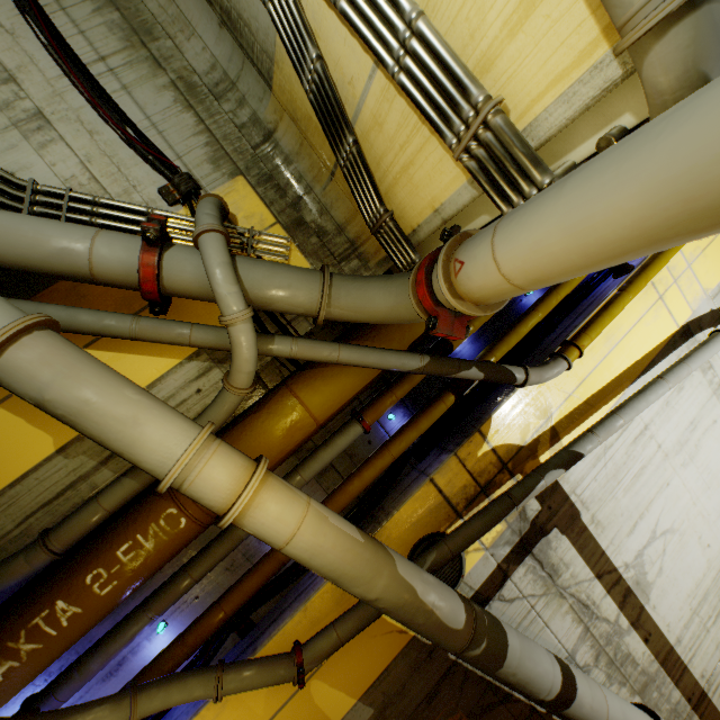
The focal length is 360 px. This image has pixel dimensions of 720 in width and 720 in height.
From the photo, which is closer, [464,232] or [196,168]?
[464,232]

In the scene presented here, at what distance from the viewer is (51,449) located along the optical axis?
3.49m

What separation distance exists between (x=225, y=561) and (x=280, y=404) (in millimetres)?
2092

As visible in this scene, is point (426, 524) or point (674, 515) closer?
point (426, 524)

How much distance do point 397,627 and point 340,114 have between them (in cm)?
558

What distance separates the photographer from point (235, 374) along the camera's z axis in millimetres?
3459

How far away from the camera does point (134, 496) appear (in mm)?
3510

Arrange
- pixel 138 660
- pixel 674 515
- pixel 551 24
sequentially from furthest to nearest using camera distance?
pixel 674 515
pixel 138 660
pixel 551 24

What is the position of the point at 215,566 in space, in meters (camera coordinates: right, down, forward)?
(-1.58, 2.26, 3.95)

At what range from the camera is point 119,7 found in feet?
12.7

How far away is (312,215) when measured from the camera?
170 inches

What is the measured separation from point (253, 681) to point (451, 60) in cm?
530

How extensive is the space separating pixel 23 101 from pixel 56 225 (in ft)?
5.66

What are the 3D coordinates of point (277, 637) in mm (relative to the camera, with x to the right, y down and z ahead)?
(-919, 3081, 4000)

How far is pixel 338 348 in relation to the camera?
156 inches

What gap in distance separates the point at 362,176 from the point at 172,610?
5127 mm

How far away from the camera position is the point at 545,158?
2205 mm

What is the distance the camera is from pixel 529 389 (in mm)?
5145

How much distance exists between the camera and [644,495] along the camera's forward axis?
223 inches

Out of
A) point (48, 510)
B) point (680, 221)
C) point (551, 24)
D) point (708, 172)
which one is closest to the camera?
point (708, 172)

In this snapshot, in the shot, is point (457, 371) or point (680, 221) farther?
point (457, 371)

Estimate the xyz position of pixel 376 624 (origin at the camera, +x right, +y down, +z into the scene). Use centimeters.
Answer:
(20, 319, 433)

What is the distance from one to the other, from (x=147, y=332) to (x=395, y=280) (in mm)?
2414
